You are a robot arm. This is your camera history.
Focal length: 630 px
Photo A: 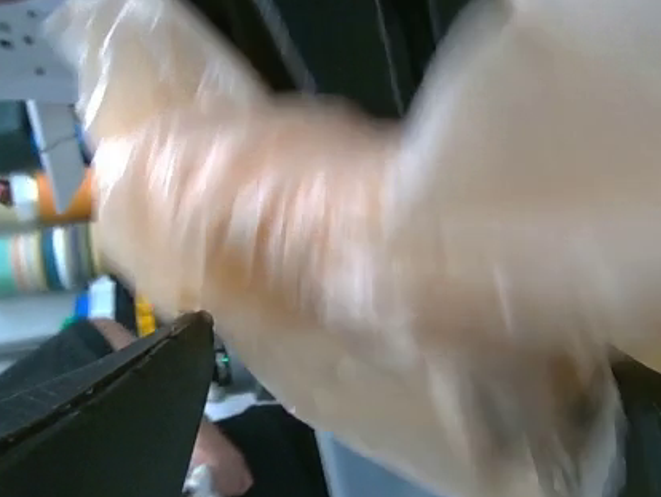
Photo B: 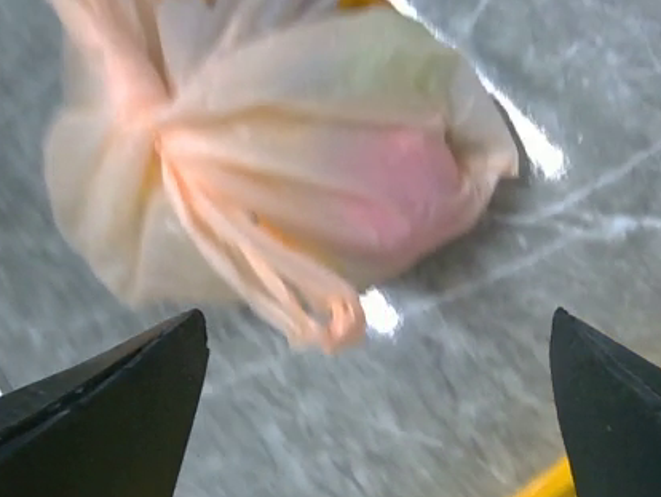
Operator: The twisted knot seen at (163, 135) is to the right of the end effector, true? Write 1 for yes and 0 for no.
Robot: 0
